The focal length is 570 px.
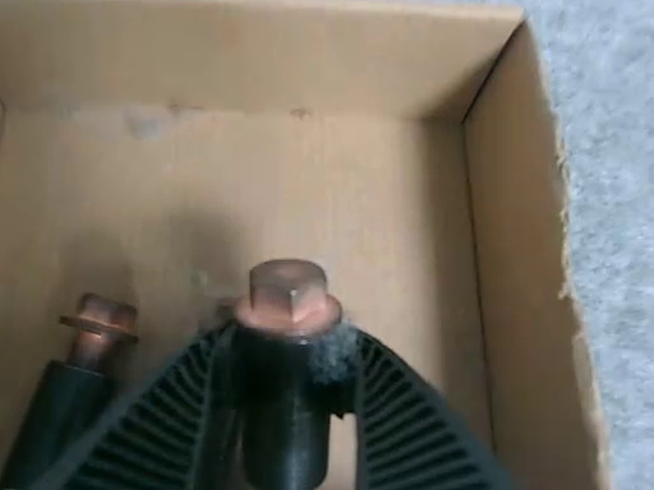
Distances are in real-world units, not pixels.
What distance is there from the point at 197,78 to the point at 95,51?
29mm

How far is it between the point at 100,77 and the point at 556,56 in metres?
0.157

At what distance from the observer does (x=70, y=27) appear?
0.483 feet

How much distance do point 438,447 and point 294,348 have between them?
0.098ft

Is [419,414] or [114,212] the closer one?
[419,414]

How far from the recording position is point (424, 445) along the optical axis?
8.9 centimetres

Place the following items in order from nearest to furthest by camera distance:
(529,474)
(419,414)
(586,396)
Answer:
(419,414)
(586,396)
(529,474)

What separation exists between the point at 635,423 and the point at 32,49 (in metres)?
0.200

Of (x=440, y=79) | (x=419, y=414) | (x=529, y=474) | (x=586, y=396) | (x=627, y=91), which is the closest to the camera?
(x=419, y=414)

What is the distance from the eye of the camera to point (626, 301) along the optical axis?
0.182 metres

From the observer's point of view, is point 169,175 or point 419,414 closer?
point 419,414

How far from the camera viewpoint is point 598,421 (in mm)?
121

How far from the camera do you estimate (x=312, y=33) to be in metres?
0.152

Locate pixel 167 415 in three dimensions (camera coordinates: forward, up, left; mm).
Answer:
(94, -28, 26)

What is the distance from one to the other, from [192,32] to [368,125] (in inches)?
2.60

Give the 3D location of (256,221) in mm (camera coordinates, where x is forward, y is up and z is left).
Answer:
(177, 7, 22)

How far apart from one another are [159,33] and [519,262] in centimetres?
11.2

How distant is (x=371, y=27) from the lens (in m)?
0.150

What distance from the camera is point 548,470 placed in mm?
136

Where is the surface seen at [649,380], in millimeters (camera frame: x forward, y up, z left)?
(175, -40, -96)

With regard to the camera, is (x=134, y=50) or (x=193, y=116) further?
(x=193, y=116)

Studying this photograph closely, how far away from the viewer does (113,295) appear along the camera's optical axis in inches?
6.53

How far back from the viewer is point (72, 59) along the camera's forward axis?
159 mm
